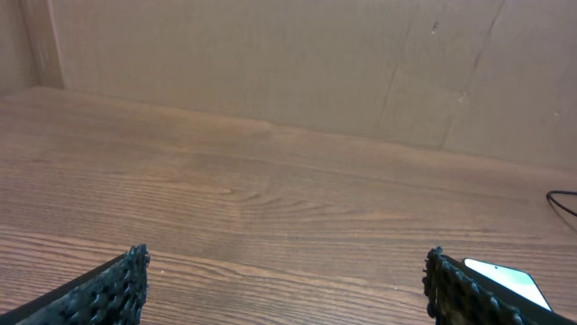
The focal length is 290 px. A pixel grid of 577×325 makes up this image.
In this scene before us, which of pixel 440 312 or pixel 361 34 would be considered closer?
pixel 440 312

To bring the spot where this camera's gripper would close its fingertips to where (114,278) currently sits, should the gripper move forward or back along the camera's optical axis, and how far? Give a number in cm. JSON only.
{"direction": "back", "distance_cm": 1.7}

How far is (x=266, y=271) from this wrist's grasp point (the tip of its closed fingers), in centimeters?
21.6

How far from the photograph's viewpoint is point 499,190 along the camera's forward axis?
510mm

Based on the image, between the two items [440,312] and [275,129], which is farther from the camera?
[275,129]

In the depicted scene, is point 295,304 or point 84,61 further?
point 84,61

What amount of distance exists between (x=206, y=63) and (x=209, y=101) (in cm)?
7.8

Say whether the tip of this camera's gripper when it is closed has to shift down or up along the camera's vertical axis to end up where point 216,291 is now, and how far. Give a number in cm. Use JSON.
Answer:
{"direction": "down", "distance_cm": 8.5}

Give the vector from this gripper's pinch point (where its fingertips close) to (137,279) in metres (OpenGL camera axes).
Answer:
(-0.046, -0.002, 0.005)

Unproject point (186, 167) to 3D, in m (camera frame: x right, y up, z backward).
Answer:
(-0.154, -0.007, -0.436)

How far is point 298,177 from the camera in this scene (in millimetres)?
456

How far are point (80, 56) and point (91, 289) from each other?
69.7cm

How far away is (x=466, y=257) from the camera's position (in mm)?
348

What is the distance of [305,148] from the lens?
54.3cm

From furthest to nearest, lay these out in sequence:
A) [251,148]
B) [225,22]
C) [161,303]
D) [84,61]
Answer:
[84,61] > [225,22] > [251,148] > [161,303]

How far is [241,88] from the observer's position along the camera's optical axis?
60.4 centimetres

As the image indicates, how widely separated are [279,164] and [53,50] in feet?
1.75

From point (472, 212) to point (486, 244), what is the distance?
2.77 inches

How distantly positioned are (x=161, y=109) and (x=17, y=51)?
0.30 metres

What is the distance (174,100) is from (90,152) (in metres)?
0.23

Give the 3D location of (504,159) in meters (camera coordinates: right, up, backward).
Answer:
(0.469, 0.008, -0.633)

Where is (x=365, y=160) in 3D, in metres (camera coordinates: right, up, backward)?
(0.139, 0.005, -0.537)

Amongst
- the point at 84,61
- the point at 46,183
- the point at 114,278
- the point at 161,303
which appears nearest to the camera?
the point at 114,278

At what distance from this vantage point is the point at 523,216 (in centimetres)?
45.0

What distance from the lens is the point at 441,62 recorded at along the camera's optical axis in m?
0.55

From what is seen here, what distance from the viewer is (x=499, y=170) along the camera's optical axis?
0.58 meters

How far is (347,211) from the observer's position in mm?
399
